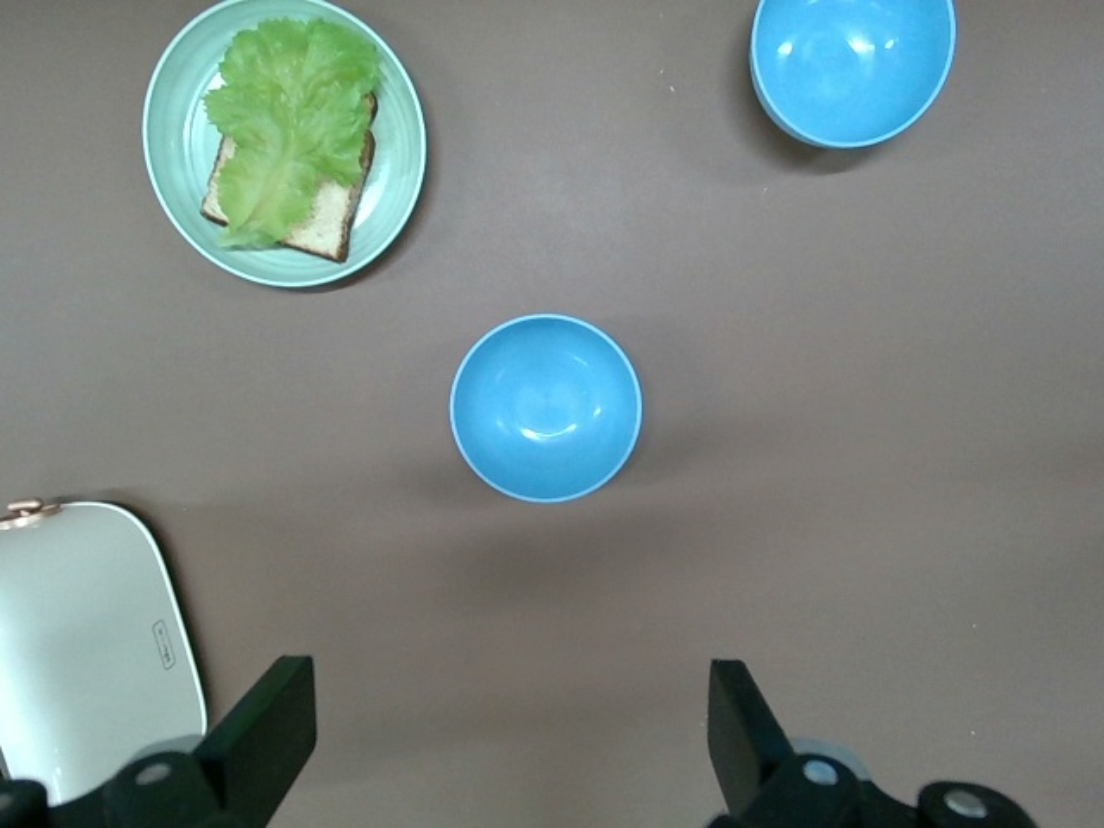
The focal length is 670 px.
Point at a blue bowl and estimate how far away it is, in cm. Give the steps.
Pixel: (545, 409)
Opposite edges: (451, 408), (640, 408)
Apparent span = 640 − 451 = 189 px
Actual span ≈ 13.3 cm
Distance = focal length × actual span ÷ apparent span = 670 × 13.3 ÷ 189 = 47.1 cm
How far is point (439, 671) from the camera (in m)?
0.556
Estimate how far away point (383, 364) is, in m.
0.518
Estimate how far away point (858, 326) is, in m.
0.516
